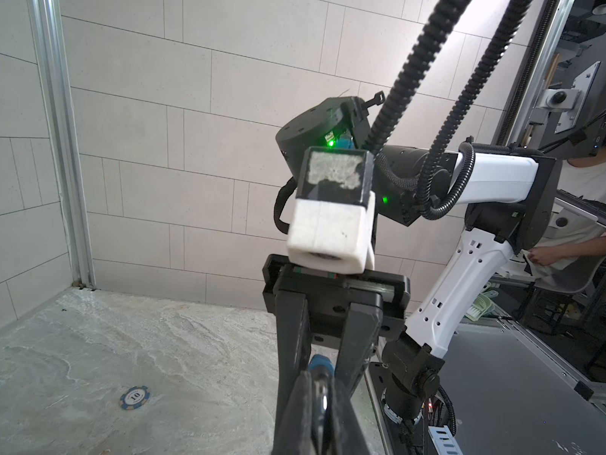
**Would you say the spot at (417, 327) lies more than 50 cm from where the camera is?
(a) Yes
(b) No**
b

**How much deeper does the spot at (121, 76) sit in the image than the spot at (238, 395)?
(a) 14.7 cm
(b) 8.9 cm**
a

**whats closer to the camera the spot at (406, 299) or the spot at (548, 83)
(a) the spot at (406, 299)
(b) the spot at (548, 83)**
a

**What distance is the spot at (176, 36) from the camera at?
(a) 31.5 cm
(b) 17.2 cm
(c) 57.5 cm
(d) 9.4 cm**
c

**Tell me the distance between the camera and the spot at (514, 48).
(a) 60.3 cm
(b) 29.3 cm**
a

